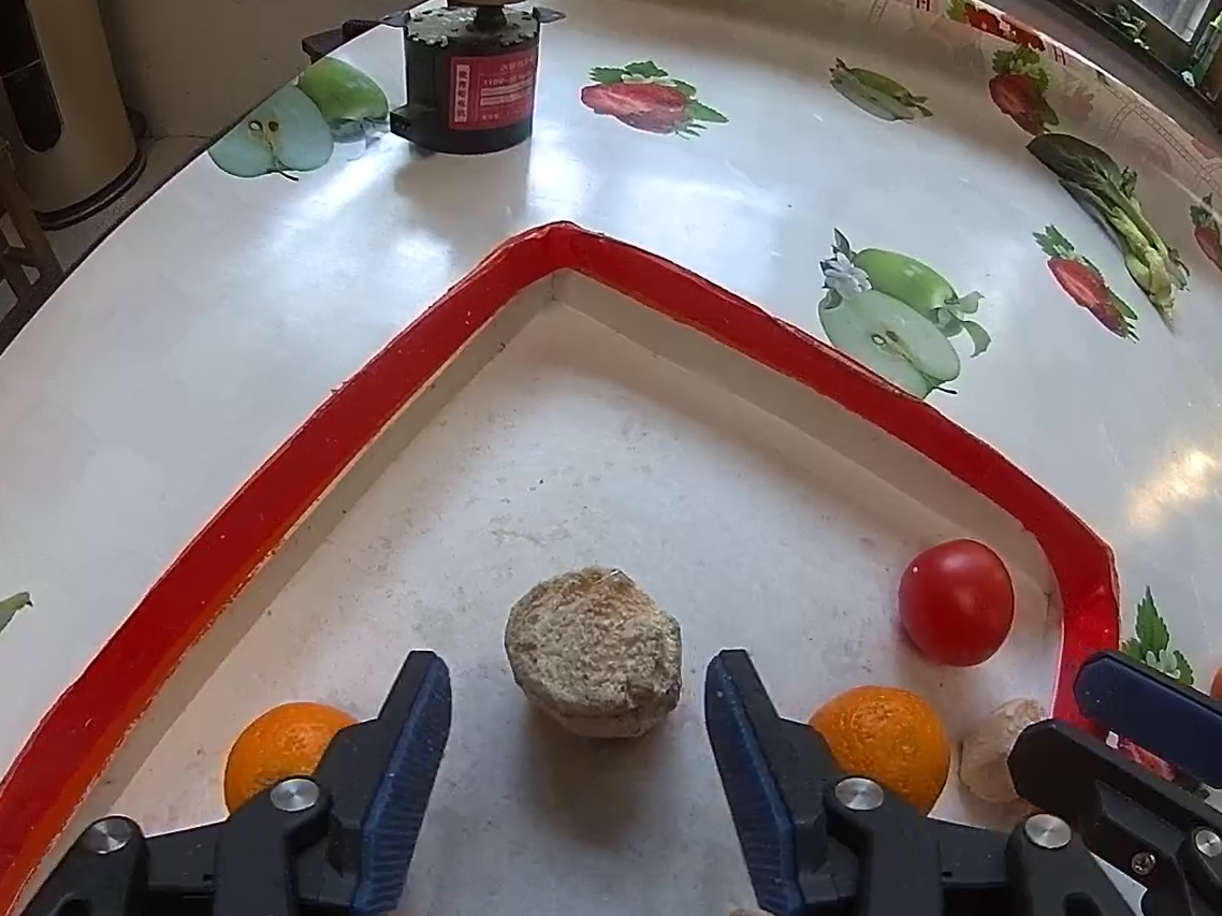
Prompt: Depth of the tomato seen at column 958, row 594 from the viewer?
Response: Approximately 14.0 centimetres

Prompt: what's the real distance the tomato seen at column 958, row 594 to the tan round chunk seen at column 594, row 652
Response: Approximately 9.1 centimetres

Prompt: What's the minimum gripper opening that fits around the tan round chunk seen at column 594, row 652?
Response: Approximately 3.6 centimetres

